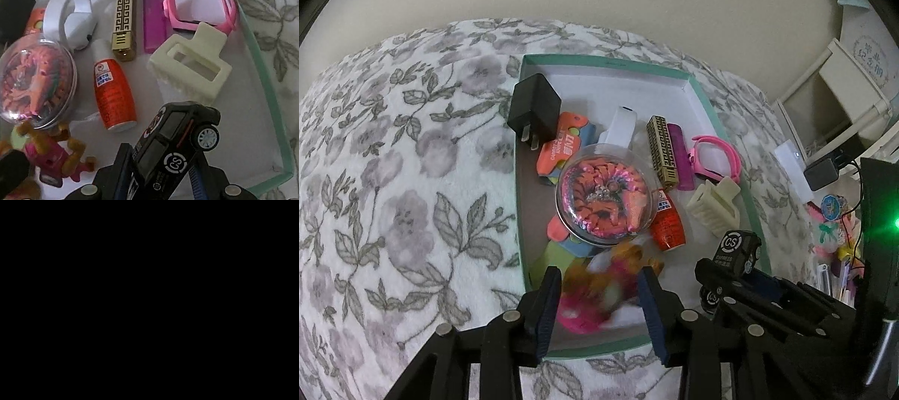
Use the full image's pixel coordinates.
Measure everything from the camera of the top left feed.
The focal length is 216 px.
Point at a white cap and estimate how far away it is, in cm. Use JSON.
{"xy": [103, 50], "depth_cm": 16.4}
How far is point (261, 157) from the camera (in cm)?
14.4
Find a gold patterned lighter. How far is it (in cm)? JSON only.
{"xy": [124, 18], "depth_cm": 16.7}
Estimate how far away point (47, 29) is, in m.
0.151
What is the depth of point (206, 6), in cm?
18.6
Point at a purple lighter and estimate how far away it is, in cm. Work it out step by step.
Location: (154, 14)
Edges: (143, 16), (164, 16)
Size in the image = 164 - 143 = 21 px
True size ≈ 1.8 cm
Distance = focal length × true size / size in the image = 216 × 1.8 / 21 = 18.5 cm
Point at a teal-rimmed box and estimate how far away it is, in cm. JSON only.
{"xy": [269, 88], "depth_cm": 13.5}
